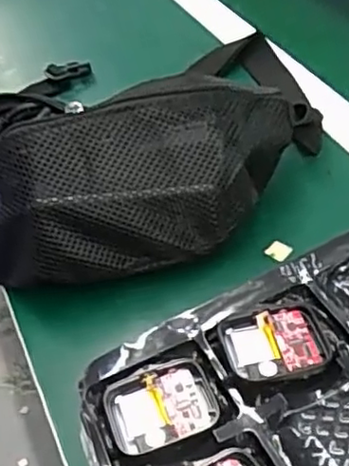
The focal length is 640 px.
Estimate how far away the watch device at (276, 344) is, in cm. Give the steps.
Edge pixels: (222, 343), (326, 343)
Actual size ≈ 4.4 cm
Apparent size = 326 - 222 = 104 px
Distance from the camera = focal length * actual size / apparent size = 640 * 4.4 / 104 = 27.1 cm
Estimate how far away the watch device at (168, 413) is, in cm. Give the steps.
Edge pixels: (108, 424), (211, 386)
Actual size ≈ 4.5 cm
Apparent size = sqrt((211 - 108)^2 + (424 - 386)^2) = 110 px
Distance from the camera = focal length * actual size / apparent size = 640 * 4.5 / 110 = 26.2 cm
